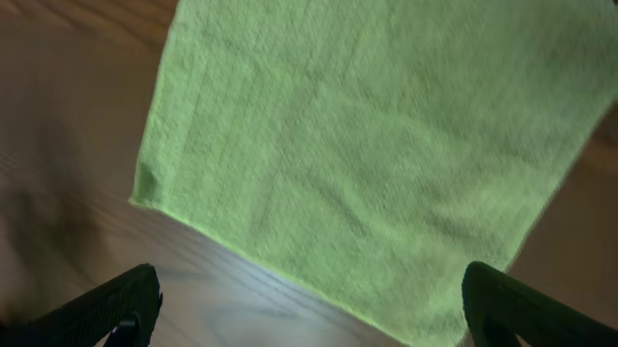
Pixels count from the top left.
[request] I'd like the distance from the camera to the cloth at x=367, y=145. Use inches.
[reply] 9.0 inches
[request] I'd like the distance from the camera to the point at x=247, y=306. Use inches.
[reply] 11.0 inches
[request] I'd like the distance from the camera to the point at x=80, y=235. Use inches.
[reply] 13.1 inches
